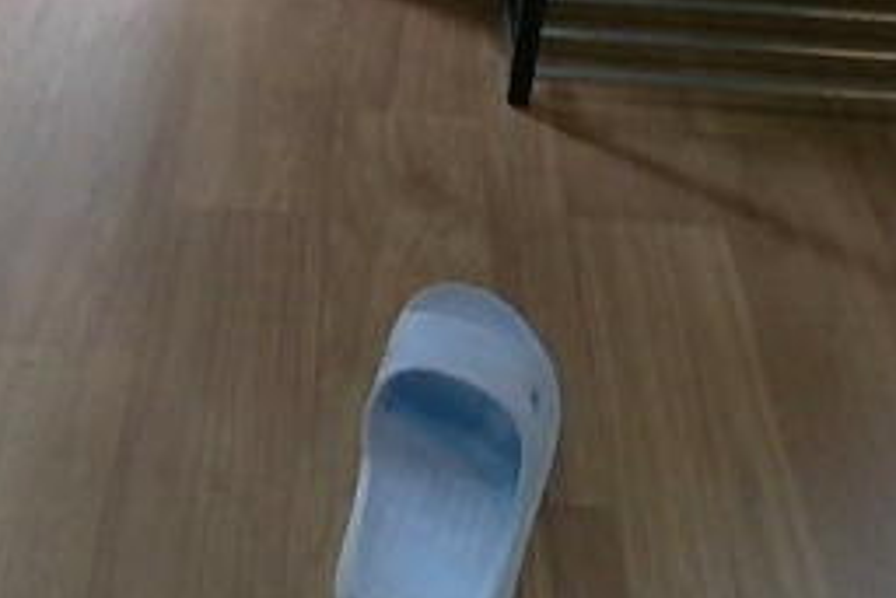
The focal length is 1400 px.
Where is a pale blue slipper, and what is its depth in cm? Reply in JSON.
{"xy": [463, 403], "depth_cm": 75.1}
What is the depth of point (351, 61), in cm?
109.1
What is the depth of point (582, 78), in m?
1.075
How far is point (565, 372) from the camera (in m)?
0.805
